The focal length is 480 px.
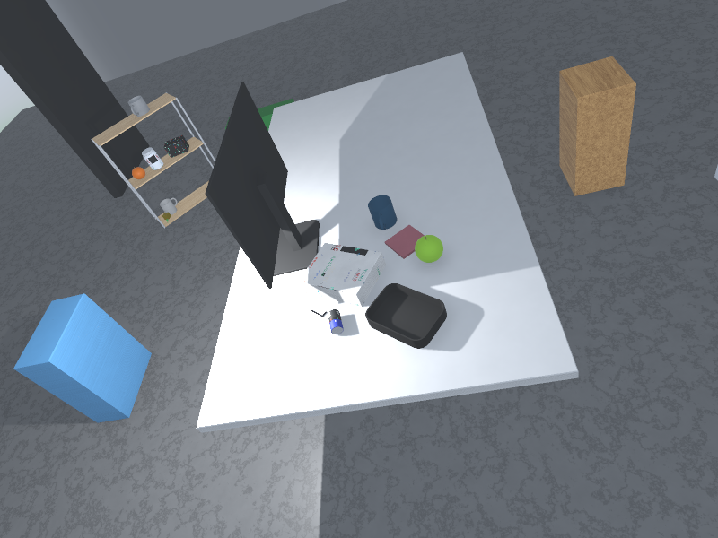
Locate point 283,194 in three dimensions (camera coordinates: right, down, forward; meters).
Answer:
(-0.246, -0.243, 1.554)

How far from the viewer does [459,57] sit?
208.7cm

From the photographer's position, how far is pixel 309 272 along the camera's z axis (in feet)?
4.510

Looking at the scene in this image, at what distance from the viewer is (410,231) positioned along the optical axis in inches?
56.29

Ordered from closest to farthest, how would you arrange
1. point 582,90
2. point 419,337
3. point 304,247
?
point 419,337, point 304,247, point 582,90

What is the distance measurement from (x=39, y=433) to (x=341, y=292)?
180.3 centimetres

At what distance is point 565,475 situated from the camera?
1.431 meters

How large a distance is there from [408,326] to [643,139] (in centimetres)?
181.1

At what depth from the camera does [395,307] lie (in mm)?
1262

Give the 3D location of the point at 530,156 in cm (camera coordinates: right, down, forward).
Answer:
(87.9, -57.6, 244.8)

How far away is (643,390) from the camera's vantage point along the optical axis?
5.007 ft

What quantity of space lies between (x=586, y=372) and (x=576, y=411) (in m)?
0.148

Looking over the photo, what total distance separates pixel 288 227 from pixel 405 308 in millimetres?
455

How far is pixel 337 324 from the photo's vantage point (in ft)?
4.083

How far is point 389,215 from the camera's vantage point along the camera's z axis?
1.453 meters

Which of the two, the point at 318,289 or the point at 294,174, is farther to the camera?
the point at 294,174

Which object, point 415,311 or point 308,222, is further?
point 308,222
